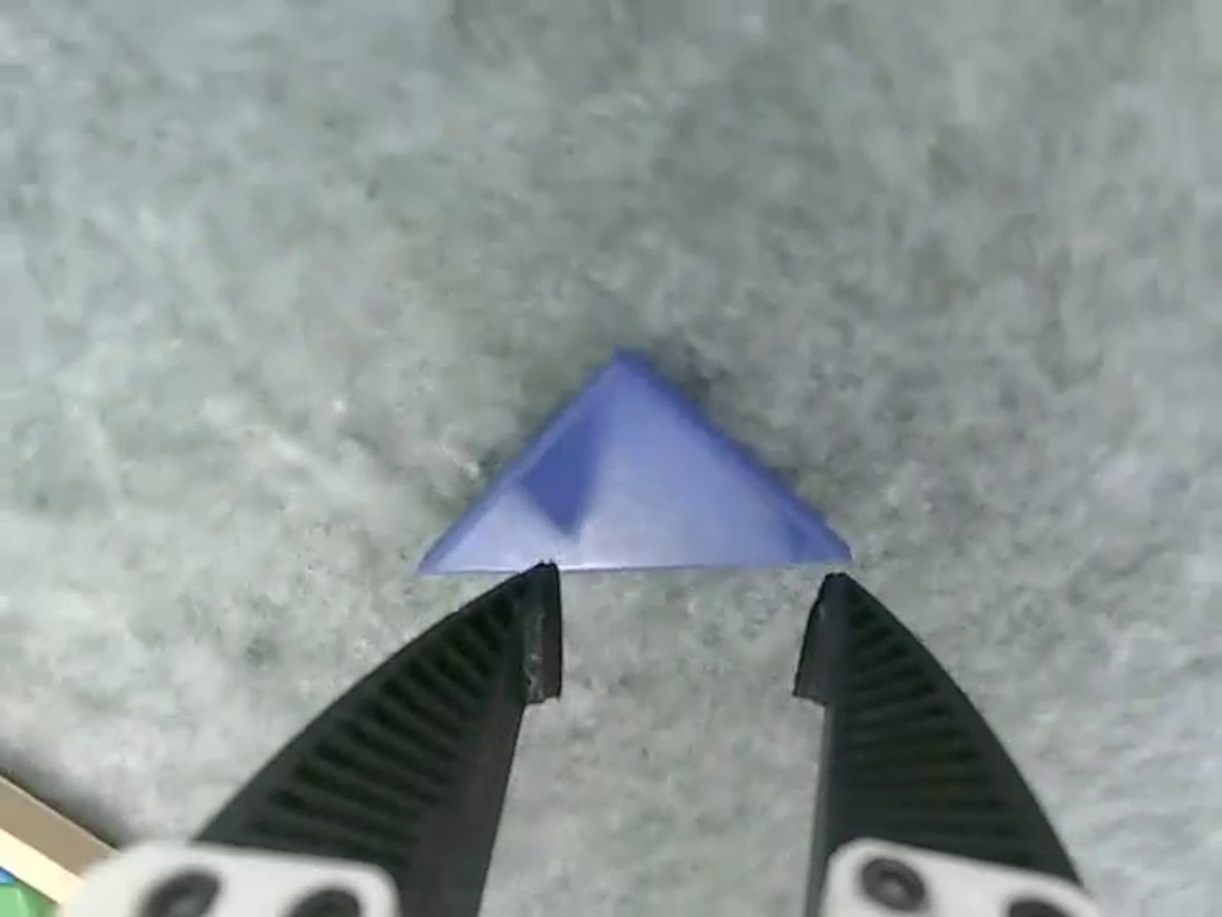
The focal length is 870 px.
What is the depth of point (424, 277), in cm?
12.5
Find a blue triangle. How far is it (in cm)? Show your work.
Pixel: (631, 490)
Edge pixels: (630, 352), (634, 568)
Apparent span = sqrt((634 - 630)**2 + (568 - 352)**2) = 216 px
Actual span ~ 3.4 cm
Depth = focal length * actual span / apparent span = 870 * 3.4 / 216 = 13.7 cm
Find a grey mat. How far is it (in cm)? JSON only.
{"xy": [230, 232], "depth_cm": 12.4}
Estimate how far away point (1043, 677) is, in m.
0.15
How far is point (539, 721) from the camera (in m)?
0.16
